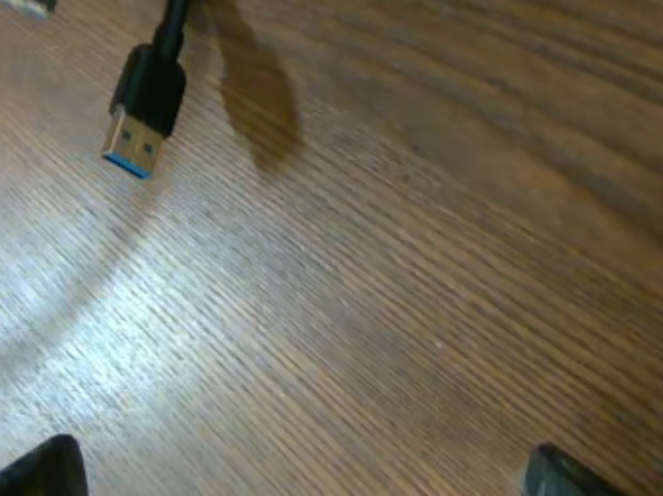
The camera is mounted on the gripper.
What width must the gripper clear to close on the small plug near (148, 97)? Something like 16 millimetres.
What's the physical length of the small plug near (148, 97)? I'd say 31 millimetres.
